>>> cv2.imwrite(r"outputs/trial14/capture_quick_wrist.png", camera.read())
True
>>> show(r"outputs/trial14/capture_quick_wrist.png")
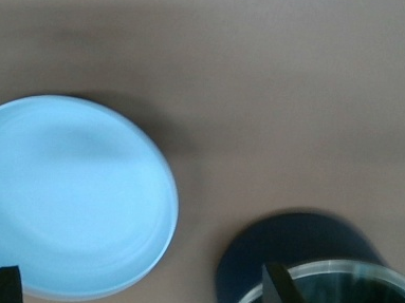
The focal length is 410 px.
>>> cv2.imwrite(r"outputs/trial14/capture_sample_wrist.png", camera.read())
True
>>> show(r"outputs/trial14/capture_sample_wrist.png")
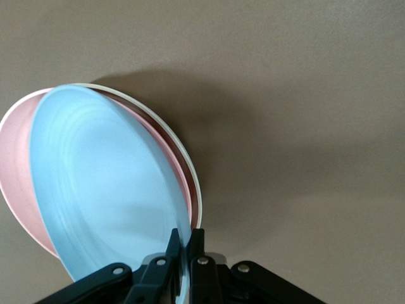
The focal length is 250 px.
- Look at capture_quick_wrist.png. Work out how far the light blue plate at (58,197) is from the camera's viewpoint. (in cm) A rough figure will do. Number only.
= 37
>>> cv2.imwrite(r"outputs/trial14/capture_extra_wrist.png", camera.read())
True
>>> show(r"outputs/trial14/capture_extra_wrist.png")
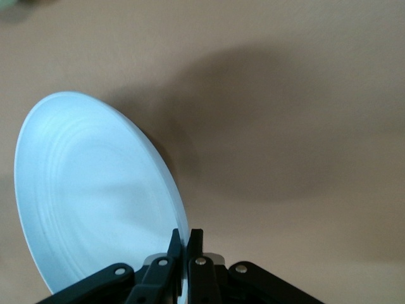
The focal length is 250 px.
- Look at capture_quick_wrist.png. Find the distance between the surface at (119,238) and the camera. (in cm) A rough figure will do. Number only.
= 38
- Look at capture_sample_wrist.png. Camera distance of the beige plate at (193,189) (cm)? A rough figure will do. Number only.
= 20
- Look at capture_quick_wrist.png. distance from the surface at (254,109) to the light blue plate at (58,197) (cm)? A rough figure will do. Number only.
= 19
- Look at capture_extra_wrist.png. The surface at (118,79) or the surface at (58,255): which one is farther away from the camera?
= surface at (118,79)
